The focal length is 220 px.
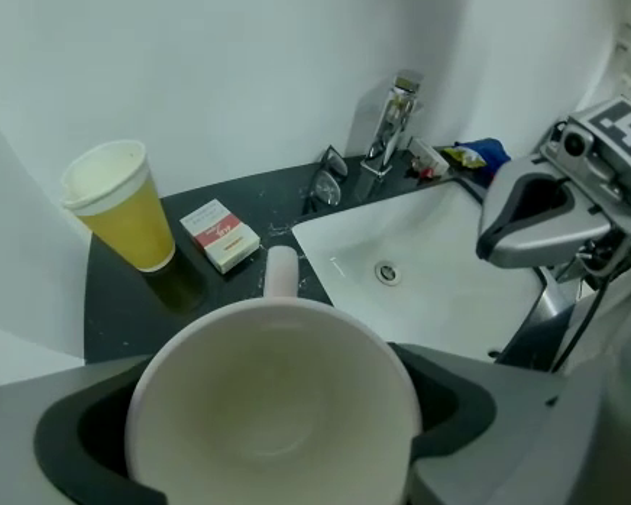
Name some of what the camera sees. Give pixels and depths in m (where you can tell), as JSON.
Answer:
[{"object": "faucet", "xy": [395, 119], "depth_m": 0.308}, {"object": "mug", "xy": [275, 424]}]

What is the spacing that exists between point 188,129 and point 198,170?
0.206ft

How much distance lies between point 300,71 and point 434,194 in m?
0.339

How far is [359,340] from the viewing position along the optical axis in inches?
3.03

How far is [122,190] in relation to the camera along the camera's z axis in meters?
0.118

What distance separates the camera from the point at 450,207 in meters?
0.411

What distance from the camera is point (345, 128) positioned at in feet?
1.192

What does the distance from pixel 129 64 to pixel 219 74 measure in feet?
0.334

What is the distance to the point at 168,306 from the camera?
18.6cm

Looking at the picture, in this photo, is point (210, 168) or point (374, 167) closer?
point (210, 168)

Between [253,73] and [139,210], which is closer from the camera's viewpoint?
[139,210]

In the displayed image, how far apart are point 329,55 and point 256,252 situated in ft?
0.956

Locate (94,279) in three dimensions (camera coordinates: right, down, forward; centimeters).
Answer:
(-24.8, 3.5, 17.3)

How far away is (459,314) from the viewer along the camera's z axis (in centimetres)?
28.1

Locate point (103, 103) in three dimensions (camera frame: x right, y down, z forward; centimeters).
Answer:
(-22.0, -16.3, 13.7)

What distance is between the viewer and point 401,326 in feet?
0.851

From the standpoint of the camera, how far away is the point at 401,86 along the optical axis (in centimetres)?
26.9

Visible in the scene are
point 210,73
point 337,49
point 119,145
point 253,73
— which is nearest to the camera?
point 119,145
